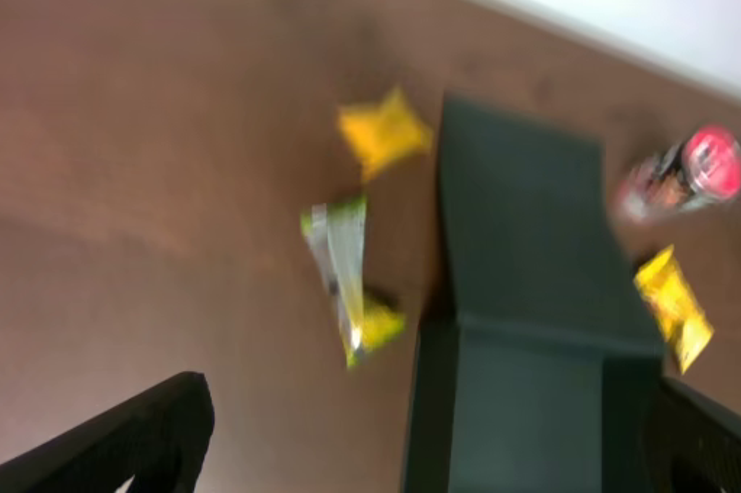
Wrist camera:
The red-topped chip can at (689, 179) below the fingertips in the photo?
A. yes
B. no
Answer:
B
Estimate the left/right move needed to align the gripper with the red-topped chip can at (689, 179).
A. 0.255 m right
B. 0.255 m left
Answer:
A
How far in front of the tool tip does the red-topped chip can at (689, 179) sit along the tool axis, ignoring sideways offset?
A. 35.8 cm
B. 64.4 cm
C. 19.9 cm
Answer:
A
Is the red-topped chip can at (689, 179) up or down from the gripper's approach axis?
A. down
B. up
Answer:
A
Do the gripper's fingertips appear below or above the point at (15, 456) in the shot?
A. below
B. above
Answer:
B
